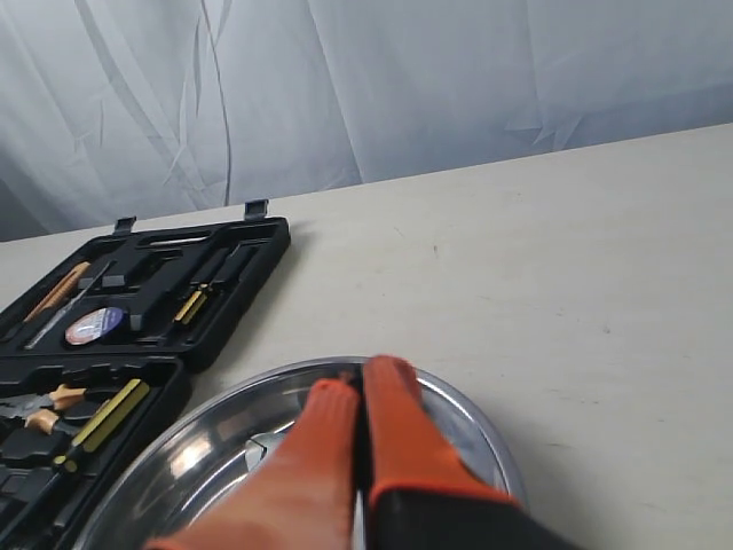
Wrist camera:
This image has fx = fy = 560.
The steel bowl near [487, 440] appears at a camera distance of 266 mm.
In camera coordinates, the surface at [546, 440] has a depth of 305 mm.
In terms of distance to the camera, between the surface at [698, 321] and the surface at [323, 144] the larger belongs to the surface at [323, 144].
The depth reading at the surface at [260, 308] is 496 mm.
